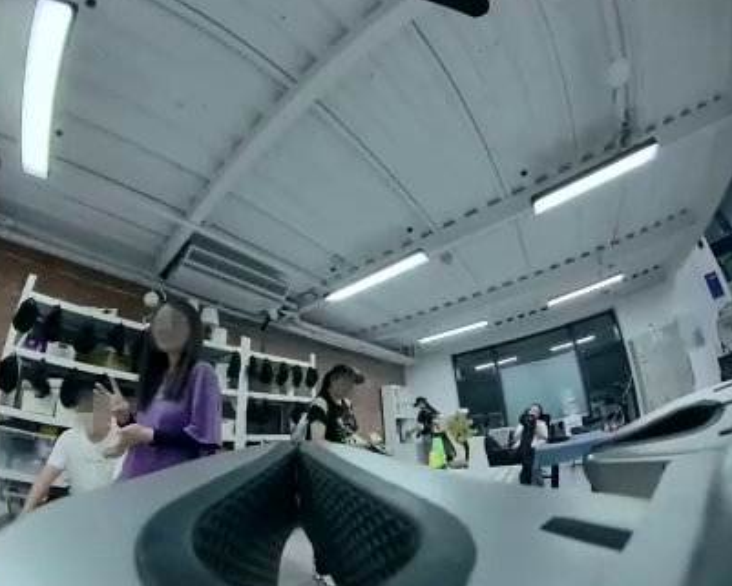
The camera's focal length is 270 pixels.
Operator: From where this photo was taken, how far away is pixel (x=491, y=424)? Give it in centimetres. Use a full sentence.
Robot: In camera coordinates, pixel (x=491, y=424) has a depth of 502 centimetres.
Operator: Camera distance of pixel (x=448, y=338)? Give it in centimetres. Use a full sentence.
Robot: Seen from the camera, pixel (x=448, y=338) lies at a depth of 538 centimetres.
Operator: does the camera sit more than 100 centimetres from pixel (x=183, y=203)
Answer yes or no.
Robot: Yes.
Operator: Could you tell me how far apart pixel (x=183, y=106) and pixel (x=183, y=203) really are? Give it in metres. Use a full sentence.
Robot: Pixel (x=183, y=106) and pixel (x=183, y=203) sit about 0.93 metres from each other.
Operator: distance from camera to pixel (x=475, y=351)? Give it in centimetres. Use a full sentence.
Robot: The distance from the camera to pixel (x=475, y=351) is 555 centimetres.
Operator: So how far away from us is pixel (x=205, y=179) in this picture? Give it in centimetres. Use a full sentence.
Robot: The camera is separated from pixel (x=205, y=179) by 187 centimetres.
